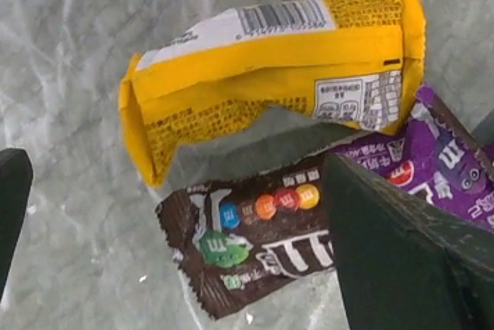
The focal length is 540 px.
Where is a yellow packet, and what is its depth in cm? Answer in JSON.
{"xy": [336, 56], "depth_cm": 18.0}
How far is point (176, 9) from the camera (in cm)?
21.6
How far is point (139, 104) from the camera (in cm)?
18.1
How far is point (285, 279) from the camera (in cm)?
20.8
